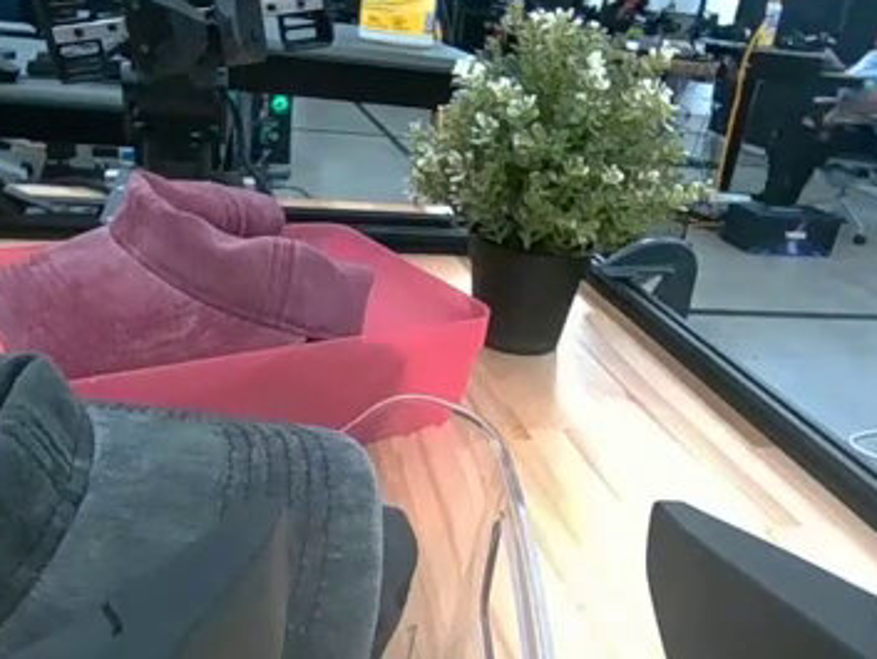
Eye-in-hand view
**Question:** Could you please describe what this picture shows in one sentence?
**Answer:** A robot gripper's view of a tabletop in a workshop, with a dark grey cap in front, a reddish cap in a pinkish-red container, and a potted plant near the table's edge.

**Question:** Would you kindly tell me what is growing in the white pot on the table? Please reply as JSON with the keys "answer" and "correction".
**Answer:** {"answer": "A bushy green plant with small white flowers", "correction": "The pot is black, not white"}

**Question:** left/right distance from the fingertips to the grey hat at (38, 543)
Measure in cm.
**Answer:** left by 9.3 cm

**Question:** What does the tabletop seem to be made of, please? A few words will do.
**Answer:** Light-coloured wood

